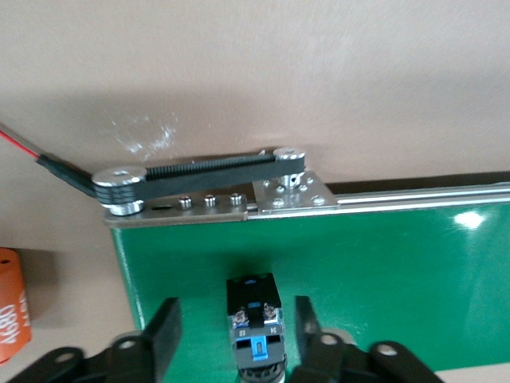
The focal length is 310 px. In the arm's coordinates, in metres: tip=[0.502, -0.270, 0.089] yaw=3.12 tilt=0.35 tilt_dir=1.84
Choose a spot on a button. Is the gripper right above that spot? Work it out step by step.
Button: pixel (253, 302)
Going straight down, the gripper lands at: (238, 310)
Offset right in the image ≈ 0.009 m
Offset up in the image ≈ -0.001 m
Image right, in the arm's axes = (cos(yaw), sin(yaw)) = (cos(3.12), sin(3.12)) = (-1.000, 0.022)
Image up, in the arm's axes = (-sin(yaw), cos(yaw)) = (-0.022, -1.000)
Move = offset right × image right + offset up × image up = 0.009 × (-1.000, 0.022) + (-0.001) × (-0.022, -1.000) = (-0.009, 0.001) m
Goal = tip + move = (0.502, -0.270) + (-0.009, 0.001) = (0.493, -0.269) m
Distance to move = √((-0.009)² + 0.001²) = 0.009 m
Lined up (within 0.02 m)? 0.009 < 0.02, so yes
